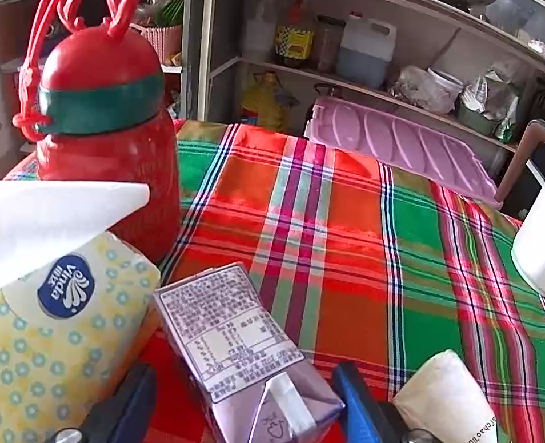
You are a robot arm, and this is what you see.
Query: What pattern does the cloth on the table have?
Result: A plaid (tartan) check
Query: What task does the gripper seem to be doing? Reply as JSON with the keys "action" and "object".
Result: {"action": "reaching for or grasping", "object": "small purple carton"}
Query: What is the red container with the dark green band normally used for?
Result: It is normally used for carrying and drinking water or other drinks.
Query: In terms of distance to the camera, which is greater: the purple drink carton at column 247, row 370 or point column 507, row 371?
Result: Point column 507, row 371 is the farther one.
